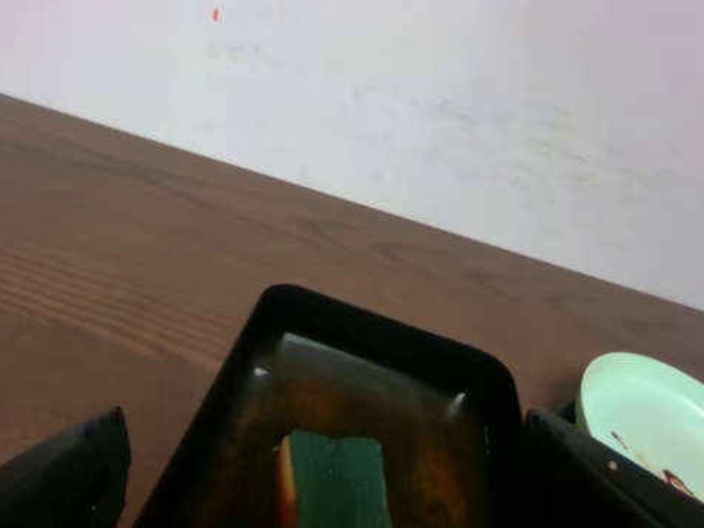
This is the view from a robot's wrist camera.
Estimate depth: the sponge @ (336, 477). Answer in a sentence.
The depth at the sponge @ (336, 477) is 23.7 centimetres.
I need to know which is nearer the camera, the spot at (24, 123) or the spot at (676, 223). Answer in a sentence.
For the spot at (24, 123) versus the spot at (676, 223), closer to the camera is the spot at (24, 123).
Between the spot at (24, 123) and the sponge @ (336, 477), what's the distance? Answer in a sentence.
Between the spot at (24, 123) and the sponge @ (336, 477), the distance is 53.3 centimetres.
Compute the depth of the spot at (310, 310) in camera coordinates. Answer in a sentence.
Measured from the camera, the spot at (310, 310) is 34.3 centimetres away.
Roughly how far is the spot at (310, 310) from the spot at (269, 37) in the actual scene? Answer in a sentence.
In the real scene, the spot at (310, 310) and the spot at (269, 37) are separated by 32.7 centimetres, point to point.
